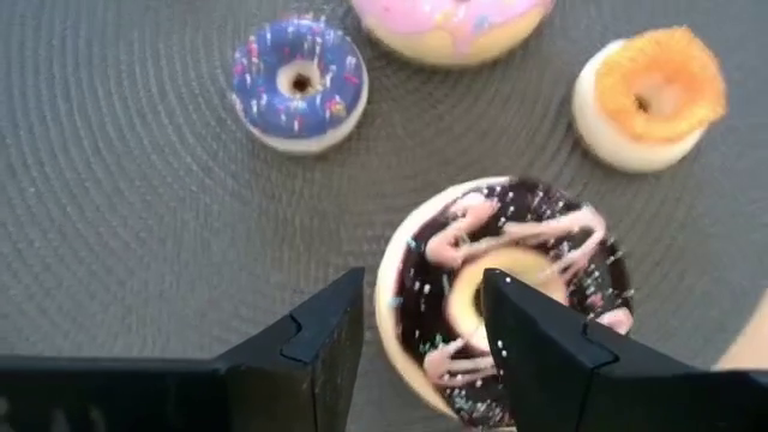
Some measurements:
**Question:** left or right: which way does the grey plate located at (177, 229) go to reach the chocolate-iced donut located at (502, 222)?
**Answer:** Right.

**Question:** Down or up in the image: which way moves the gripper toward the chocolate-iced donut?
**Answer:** Up.

